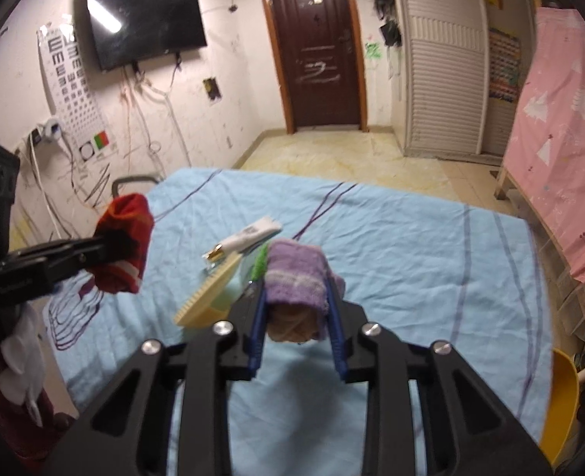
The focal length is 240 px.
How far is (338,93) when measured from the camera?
6.852 ft

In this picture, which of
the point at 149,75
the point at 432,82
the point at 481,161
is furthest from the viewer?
the point at 481,161

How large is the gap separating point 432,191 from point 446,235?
149.7cm

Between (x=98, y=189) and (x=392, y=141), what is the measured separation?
2.34 meters

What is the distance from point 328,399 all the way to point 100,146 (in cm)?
116.2

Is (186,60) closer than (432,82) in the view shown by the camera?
Yes

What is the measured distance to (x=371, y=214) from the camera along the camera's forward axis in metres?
0.24

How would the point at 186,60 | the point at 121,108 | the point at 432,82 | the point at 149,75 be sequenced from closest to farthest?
1. the point at 121,108
2. the point at 149,75
3. the point at 186,60
4. the point at 432,82

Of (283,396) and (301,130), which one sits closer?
(283,396)

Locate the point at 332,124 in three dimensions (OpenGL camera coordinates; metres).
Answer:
(0.434, 1.232, -2.361)

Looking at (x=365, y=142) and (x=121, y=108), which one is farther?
(x=365, y=142)

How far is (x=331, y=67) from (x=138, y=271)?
251.8 cm

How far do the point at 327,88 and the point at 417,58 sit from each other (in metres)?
1.08

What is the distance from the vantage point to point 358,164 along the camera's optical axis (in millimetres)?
1789

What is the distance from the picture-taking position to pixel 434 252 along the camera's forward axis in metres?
0.19

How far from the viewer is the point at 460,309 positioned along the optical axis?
0.15 meters

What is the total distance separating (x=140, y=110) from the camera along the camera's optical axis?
35.79 inches

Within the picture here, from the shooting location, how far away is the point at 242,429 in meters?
0.11

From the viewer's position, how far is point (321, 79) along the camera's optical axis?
2.02 meters

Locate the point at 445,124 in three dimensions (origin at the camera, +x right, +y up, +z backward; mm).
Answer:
(1257, 916, -1484)

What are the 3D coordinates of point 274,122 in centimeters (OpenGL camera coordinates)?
(-20.5, 129.0, -244.7)

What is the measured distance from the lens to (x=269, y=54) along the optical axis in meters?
1.87

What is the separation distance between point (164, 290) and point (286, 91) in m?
2.51
